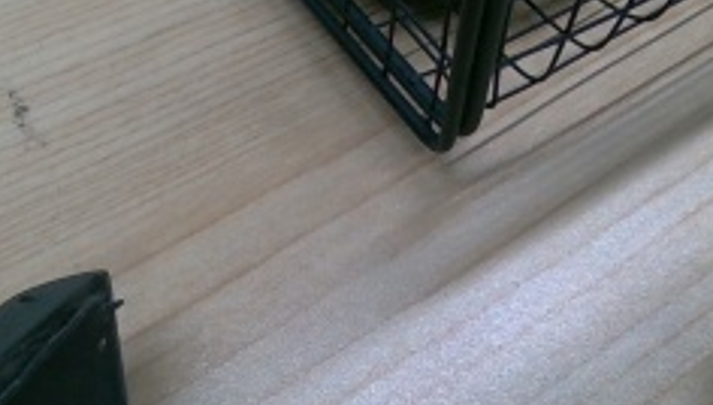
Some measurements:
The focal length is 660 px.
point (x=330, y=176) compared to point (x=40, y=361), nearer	Point (x=40, y=361).
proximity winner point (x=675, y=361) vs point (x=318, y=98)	Point (x=675, y=361).
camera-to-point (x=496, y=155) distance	11.8 centimetres.
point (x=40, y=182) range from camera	11.8 centimetres.
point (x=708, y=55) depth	12.9 centimetres.
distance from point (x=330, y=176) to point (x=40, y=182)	5.2 centimetres.
